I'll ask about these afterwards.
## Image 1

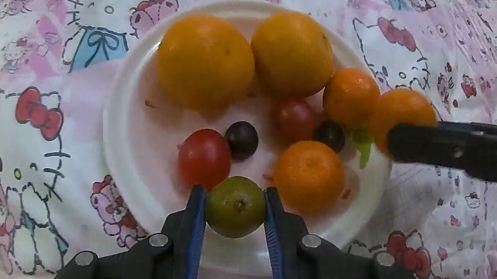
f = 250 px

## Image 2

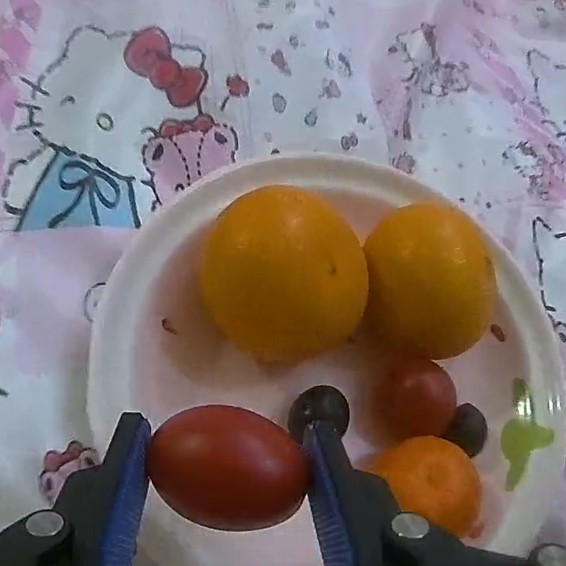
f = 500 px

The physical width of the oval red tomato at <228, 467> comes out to 0.037 metres.
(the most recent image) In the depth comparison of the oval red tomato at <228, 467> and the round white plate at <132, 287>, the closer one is the oval red tomato.
